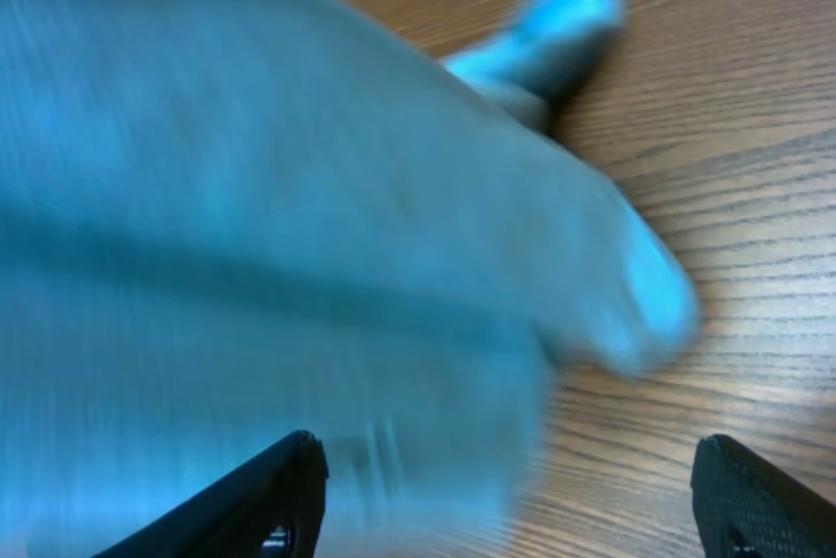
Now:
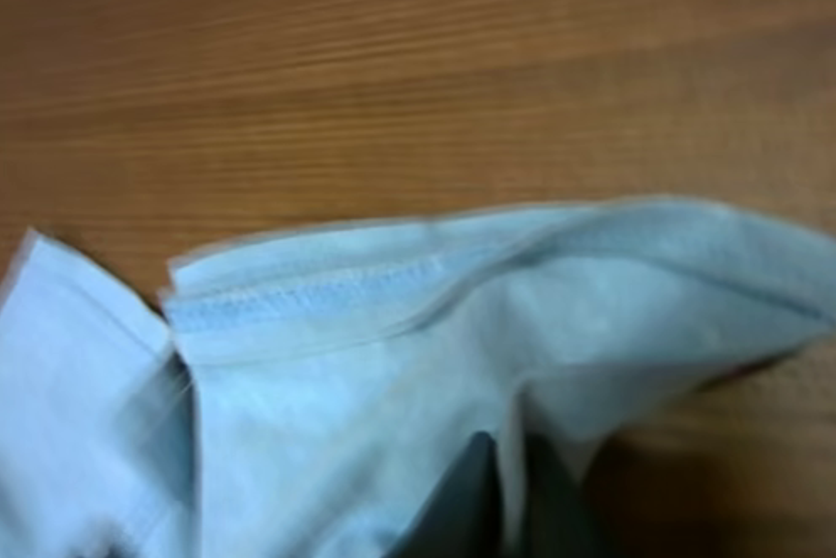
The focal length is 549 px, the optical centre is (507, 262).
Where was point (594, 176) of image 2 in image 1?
[658, 38]
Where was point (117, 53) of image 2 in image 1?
[414, 20]
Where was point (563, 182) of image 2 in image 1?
[644, 44]
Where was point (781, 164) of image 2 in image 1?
[740, 18]
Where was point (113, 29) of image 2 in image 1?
[409, 8]
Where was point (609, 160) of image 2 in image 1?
[664, 30]
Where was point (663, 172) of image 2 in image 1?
[688, 31]
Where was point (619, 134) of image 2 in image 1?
[669, 17]
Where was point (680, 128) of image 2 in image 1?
[696, 10]
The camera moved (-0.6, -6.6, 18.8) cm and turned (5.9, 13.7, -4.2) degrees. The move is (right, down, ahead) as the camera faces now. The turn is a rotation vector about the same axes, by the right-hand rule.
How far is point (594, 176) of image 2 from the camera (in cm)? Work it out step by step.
In image 1: (658, 38)
Lens distortion: small
With the camera's turn undone = (658, 38) rotated by (-5.9, -13.7, 4.2) degrees = (533, 115)
Parallax in x = 533 − 594 = -61 px
Pixels from centre = 533 − 507 = 26 px
Depth = (focal length × move right − pixels from centre × move ahead) ÷ parallax = (549 × (-0.6) − 26 × 18.8) ÷ (-61) = (-329.4 − 488.8) ÷ (-61) = -818.2 ÷ (-61) = 13.4 cm
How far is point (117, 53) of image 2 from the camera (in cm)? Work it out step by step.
In image 1: (414, 20)
Lens distortion: small
With the camera's turn undone = (414, 20) rotated by (-5.9, -13.7, 4.2) degrees = (295, 60)
Parallax in x = 295 − 117 = 178 px
Pixels from centre = 295 − 507 = -212 px
Depth = (focal length × move right − pixels from centre × move ahead) ÷ parallax = (549 × (-0.6) − (-212) × 18.8) ÷ 178 = (-329.4 − (-3985.6)) ÷ 178 = 3656.2 ÷ 178 = 20.5 cm
